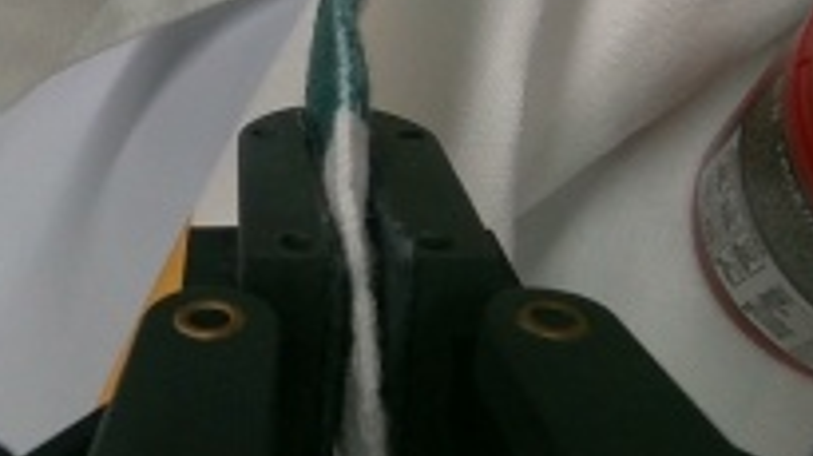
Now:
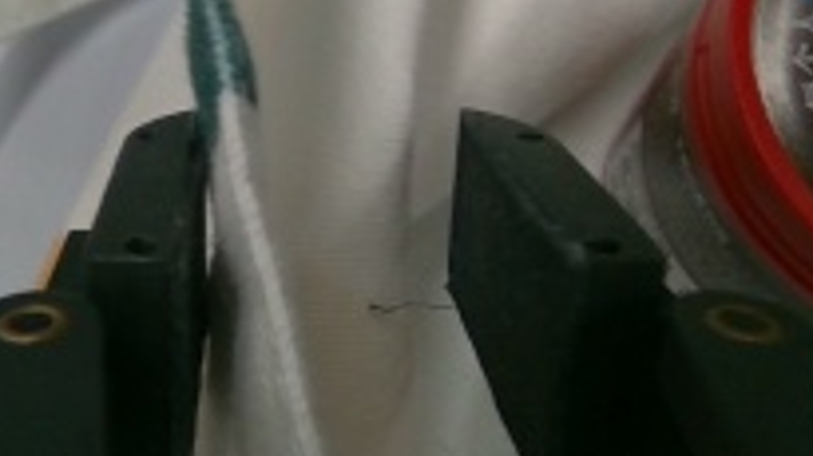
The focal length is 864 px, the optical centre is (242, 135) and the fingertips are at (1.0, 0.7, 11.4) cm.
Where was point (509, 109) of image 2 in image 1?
[613, 116]
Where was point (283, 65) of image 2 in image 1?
[399, 75]
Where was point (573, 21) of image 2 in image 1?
[678, 38]
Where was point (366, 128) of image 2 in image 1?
[476, 134]
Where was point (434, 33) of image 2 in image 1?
[546, 47]
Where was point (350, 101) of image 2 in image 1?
[464, 108]
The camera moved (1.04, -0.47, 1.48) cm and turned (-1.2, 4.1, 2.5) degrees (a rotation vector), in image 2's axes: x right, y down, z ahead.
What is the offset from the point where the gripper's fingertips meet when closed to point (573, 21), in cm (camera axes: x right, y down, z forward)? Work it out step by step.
Same point in image 1: (678, 38)
Lens distortion: small, but the point shifts too little to triangulate reliably
Depth by eye ≈ 14.4 cm
Right of the camera = (x - centre x) · depth / focal length = (573 - 242) · 14.4 / 864 = 5.5 cm
Down from the camera = (y - centre y) · depth / focal length = (21 - 135) · 14.4 / 864 = -1.9 cm
Offset = (right, down, depth) - fingertips = (5.5, -1.9, 14.4) - (1.0, 0.7, 11.4) = (4.5, -2.6, 3.0) cm
Would the fingertips close on that exact spot? no
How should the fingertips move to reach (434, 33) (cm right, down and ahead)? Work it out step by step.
Same point in image 1: (546, 47)
Lens distortion: small
Corrected for the turn = (546, 47) rotated by (1.2, -4.1, -2.5) degrees = (474, 19)
Shift in x = 474 - 434 = 40 px
Pixels from centre = 474 - 242 = 232 px
Depth = (focal length · move right - pixels from centre · move ahead) / shift = (864 · 1.04 - 232 · 1.48) / 40 = (898.56 - 343.36) / 40 = 555.2 / 40 = 13.9 cm
Right of the camera = (x - centre x) · depth / focal length = (434 - 242) · 13.9 / 864 = 3.1 cm
Down from the camera = (y - centre y) · depth / focal length = (33 - 135) · 13.9 / 864 = -1.6 cm
Offset = (right, down, depth) - fingertips = (3.1, -1.6, 13.9) - (1.0, 0.7, 11.4) = (2.1, -2.3, 2.5) cm
Would the fingertips close on that exact spot? no
